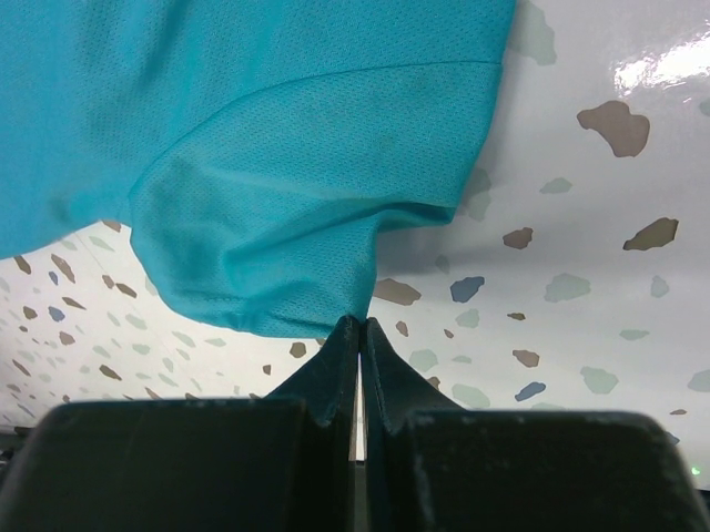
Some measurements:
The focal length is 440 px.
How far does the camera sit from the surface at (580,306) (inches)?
Relative to the camera, the surface at (580,306) sits at a depth of 6.0 in.
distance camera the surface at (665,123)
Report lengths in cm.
The depth of the surface at (665,123) is 11.1 cm.
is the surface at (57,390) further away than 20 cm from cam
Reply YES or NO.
YES
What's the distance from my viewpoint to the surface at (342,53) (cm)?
From the viewpoint of this photo, the surface at (342,53) is 12.6 cm away.
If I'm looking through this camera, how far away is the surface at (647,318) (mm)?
Relative to the camera, the surface at (647,318) sits at a depth of 145 mm.
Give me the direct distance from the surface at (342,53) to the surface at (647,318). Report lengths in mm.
A straight line from the surface at (342,53) to the surface at (647,318) would be 130 mm long.
